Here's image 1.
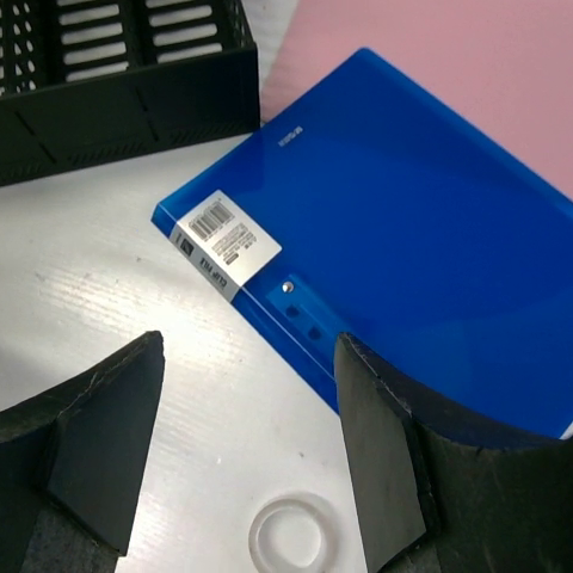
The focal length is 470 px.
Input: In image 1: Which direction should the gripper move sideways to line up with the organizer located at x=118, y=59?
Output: Left.
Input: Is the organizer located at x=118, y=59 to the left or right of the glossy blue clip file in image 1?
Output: Left.
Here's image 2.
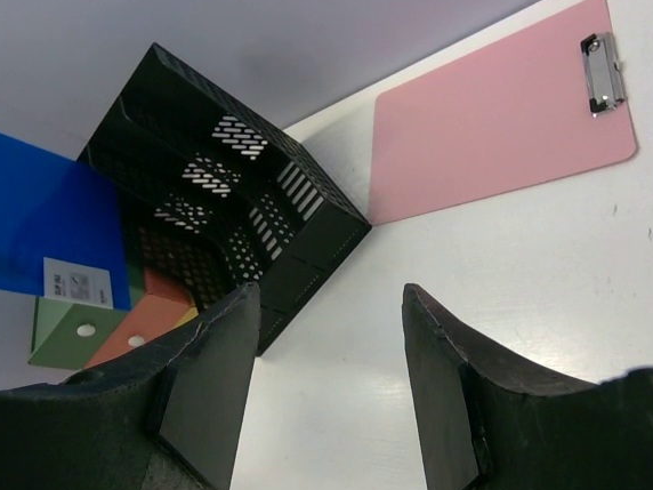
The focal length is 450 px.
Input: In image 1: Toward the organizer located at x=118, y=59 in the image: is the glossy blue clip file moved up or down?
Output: Up.
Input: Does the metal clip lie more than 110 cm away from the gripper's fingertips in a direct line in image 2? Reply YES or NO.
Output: NO.
